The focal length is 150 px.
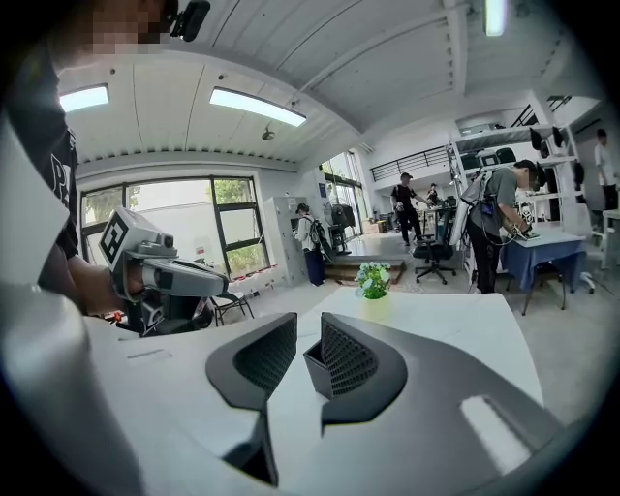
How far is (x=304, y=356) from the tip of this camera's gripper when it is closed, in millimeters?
183

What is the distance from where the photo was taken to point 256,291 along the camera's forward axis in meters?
2.625

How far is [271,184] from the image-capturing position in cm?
322.6

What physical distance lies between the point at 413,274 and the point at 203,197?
4137mm

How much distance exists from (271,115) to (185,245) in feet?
8.494

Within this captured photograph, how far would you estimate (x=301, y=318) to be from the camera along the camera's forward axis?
52.9 cm

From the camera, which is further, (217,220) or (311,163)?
(311,163)

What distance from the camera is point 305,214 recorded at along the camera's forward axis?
8.906 feet

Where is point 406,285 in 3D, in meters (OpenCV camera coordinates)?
(1.418, 0.613, 1.878)

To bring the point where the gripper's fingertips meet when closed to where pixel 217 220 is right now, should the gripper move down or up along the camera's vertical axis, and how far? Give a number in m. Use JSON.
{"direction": "up", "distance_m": 0.519}

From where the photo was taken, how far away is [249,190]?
3166 mm

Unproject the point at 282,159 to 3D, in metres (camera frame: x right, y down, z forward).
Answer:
(-0.687, -2.083, 3.263)

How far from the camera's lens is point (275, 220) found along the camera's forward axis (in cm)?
280.9

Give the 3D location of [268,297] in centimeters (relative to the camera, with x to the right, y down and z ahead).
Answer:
(-76.5, 100.1, 254.1)

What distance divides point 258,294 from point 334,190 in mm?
3858

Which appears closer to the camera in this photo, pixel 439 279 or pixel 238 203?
pixel 439 279

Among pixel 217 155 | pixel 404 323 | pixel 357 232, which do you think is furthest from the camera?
pixel 357 232

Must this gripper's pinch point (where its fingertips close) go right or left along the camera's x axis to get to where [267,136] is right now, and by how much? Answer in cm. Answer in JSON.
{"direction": "left", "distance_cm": 59.4}

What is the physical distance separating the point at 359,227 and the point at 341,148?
3.141 meters

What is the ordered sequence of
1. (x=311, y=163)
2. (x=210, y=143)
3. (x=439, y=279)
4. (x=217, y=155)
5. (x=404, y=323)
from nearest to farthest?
(x=404, y=323)
(x=439, y=279)
(x=210, y=143)
(x=217, y=155)
(x=311, y=163)

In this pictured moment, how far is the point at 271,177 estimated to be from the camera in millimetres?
3240

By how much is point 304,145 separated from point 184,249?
10.626 feet

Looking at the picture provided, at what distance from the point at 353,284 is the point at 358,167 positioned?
441.3 centimetres

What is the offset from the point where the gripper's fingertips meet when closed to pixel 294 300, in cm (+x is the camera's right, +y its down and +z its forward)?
(-24.3, 87.9, 216.9)

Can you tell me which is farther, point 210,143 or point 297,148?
point 297,148

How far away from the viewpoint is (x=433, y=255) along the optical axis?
1.671 meters

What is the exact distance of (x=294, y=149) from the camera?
2.947 metres
